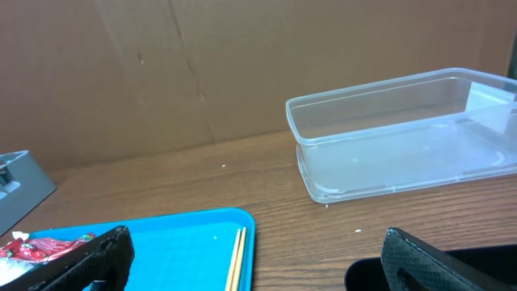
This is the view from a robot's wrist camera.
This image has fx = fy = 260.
**Question:** how far forward must the claw go to be level with the chopstick located at (x=236, y=263)
(Unit: inches)
**Answer:** 5.8 inches

**Question:** I need to point straight at the chopstick located at (x=236, y=263). How much left/right, how much up/down? (Unit: inches)
**Answer:** 0.9 inches left; 7.1 inches down

